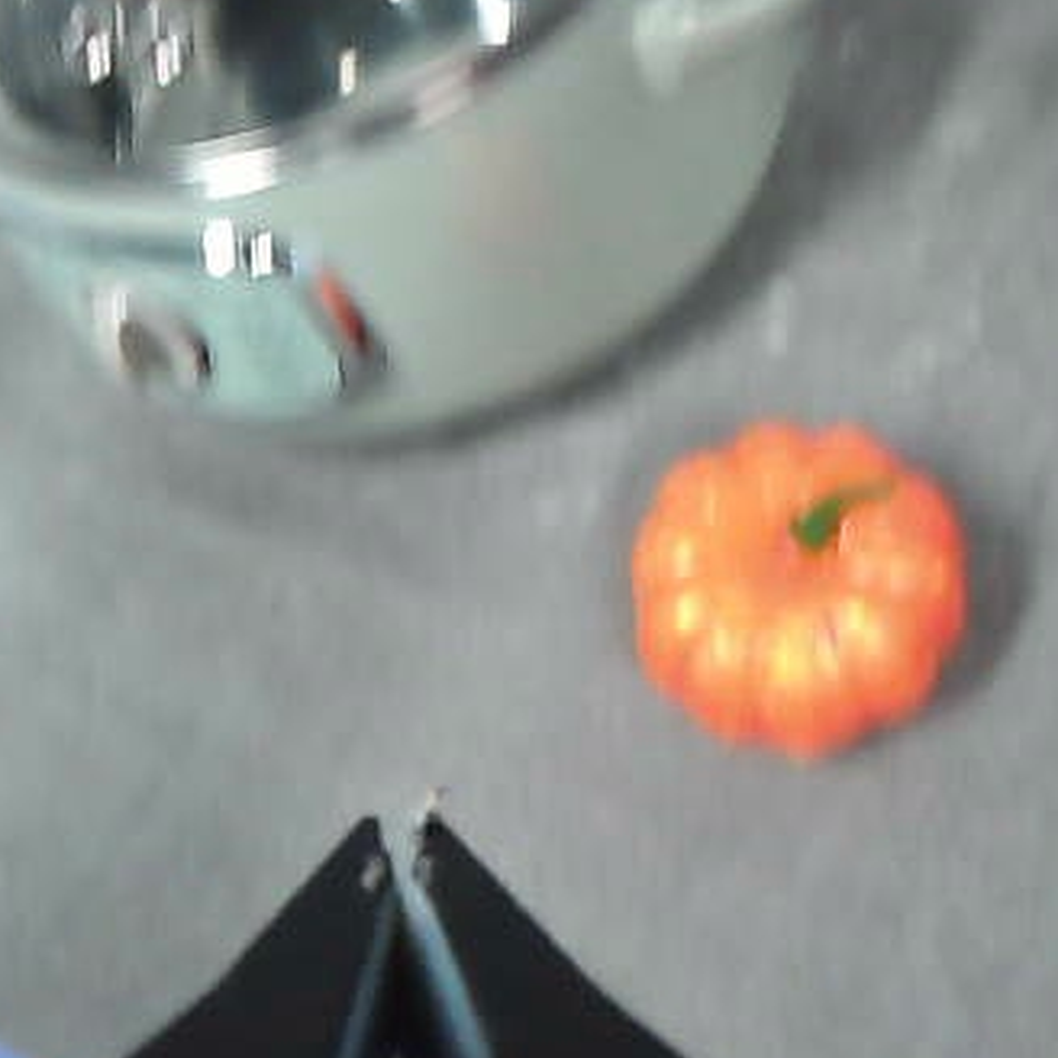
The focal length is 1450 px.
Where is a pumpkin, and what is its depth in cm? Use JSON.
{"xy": [801, 591], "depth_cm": 34.1}
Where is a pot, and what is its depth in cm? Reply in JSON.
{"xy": [356, 111], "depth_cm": 34.0}
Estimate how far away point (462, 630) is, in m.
0.426
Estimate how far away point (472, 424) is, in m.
0.459
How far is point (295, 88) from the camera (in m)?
0.510
